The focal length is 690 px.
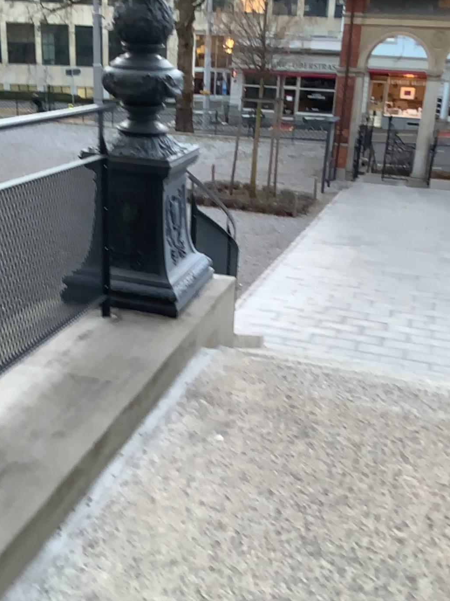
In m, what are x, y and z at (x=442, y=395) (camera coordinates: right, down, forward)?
(0.98, 0.43, 3.14)

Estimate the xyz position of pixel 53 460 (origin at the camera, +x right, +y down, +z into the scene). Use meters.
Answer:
(-0.56, 0.52, 2.26)

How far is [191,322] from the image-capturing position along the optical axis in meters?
3.39

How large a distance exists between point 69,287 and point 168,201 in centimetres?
74

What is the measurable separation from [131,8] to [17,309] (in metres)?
1.50

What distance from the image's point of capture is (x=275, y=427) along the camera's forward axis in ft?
9.27

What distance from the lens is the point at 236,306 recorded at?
424cm

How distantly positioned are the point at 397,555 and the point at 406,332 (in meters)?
2.01

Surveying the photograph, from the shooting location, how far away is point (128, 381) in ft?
9.13

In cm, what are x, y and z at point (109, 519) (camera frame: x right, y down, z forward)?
(-38, 71, 224)

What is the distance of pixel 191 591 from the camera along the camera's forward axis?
1.97 m

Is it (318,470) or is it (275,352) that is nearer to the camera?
(318,470)

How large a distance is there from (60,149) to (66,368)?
891 mm

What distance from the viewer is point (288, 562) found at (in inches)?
83.1

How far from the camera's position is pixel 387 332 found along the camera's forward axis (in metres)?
3.99

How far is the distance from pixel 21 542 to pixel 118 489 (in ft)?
1.43

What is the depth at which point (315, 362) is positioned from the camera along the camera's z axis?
11.4ft

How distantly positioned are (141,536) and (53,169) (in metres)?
1.43

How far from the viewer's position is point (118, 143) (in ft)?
10.7
